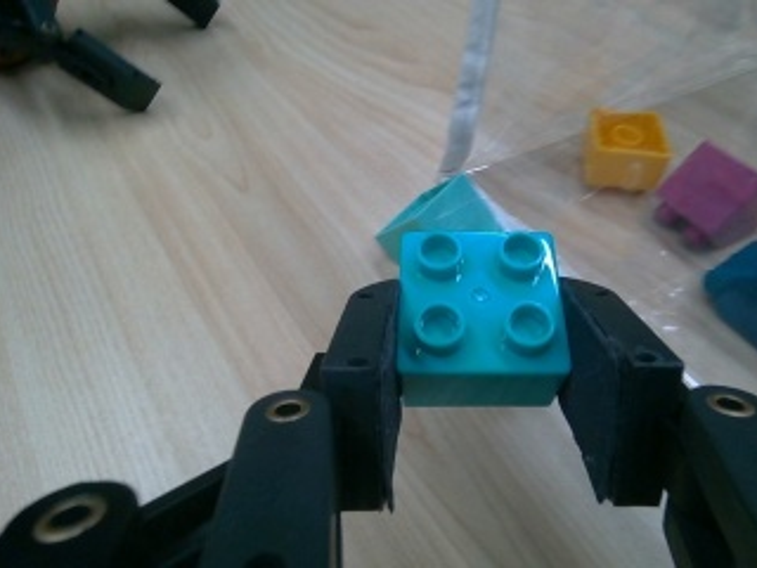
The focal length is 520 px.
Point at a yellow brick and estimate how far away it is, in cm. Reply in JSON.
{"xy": [628, 152], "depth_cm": 21.7}
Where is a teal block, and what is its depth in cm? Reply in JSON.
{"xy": [481, 327], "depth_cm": 9.6}
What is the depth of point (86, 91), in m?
0.283
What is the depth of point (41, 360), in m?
0.179
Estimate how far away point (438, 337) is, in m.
0.094
